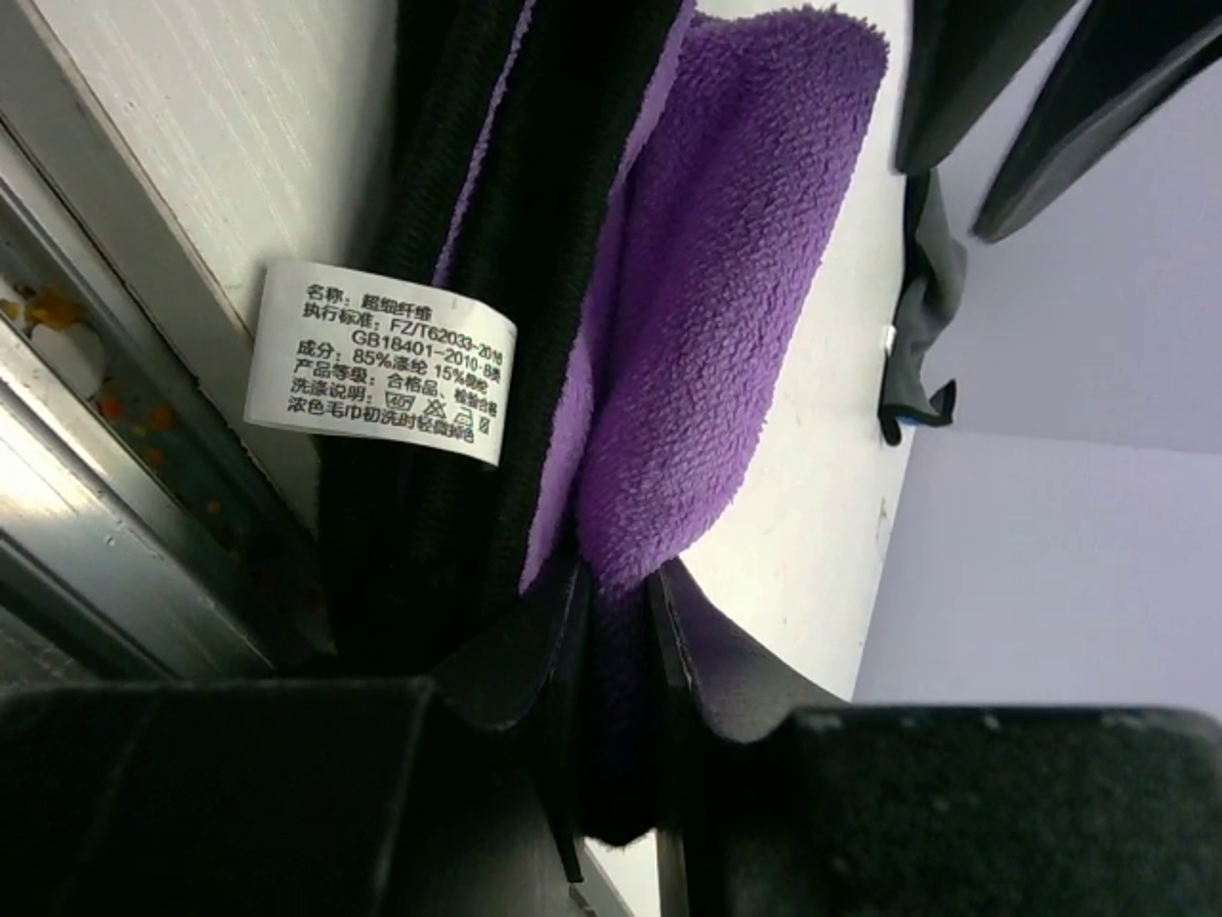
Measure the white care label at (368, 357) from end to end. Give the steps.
True span ≈ 3.4 cm
Opposite edges: (257, 338), (509, 382)
Span in pixels = √((509 − 257)² + (382 − 338)²) = 256 px
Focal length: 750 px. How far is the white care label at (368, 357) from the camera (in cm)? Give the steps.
Distance = focal length × true span / span in pixels = 750 × 3.4 / 256 = 10.0 cm
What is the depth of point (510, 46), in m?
0.108
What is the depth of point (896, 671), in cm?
72.4
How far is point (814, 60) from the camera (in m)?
0.127
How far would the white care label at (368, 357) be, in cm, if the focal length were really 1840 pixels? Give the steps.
Distance = focal length × true span / span in pixels = 1840 × 3.4 / 256 = 24.4 cm
